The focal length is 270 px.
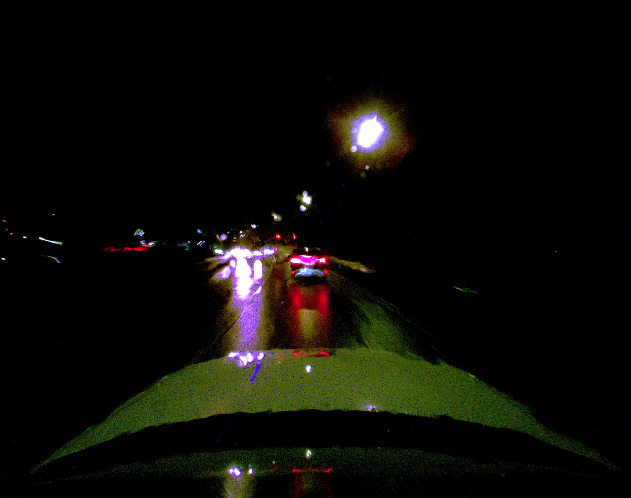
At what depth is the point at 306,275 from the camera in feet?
37.9

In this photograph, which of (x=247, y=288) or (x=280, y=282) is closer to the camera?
(x=247, y=288)

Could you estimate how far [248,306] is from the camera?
737 cm

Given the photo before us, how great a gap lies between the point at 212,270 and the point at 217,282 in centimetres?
546

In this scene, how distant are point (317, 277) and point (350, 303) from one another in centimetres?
429

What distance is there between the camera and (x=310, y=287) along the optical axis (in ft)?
36.9

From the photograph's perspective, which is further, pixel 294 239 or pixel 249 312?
pixel 294 239

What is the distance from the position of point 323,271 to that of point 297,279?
1.18 m

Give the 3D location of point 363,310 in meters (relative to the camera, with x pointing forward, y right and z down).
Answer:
(6.58, 1.17, 1.49)

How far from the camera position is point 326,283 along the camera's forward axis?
38.1ft

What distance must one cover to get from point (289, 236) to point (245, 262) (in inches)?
297

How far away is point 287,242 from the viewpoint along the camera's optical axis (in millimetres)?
30471

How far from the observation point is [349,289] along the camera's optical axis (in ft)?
32.0

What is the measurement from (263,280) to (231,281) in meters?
1.51

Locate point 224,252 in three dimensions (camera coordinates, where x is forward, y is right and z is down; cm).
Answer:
(3237, -1116, 38)

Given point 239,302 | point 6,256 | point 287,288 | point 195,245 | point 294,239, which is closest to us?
point 239,302

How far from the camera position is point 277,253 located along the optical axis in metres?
30.2

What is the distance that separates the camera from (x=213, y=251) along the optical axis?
5274 centimetres

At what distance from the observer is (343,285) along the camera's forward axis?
10.8 metres

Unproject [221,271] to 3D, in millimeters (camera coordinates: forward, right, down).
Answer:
(19508, -6941, 1640)

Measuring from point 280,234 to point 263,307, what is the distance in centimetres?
2363

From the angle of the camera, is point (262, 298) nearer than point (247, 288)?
Yes

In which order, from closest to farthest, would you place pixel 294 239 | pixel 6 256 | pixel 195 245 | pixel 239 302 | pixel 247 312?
1. pixel 247 312
2. pixel 239 302
3. pixel 6 256
4. pixel 294 239
5. pixel 195 245
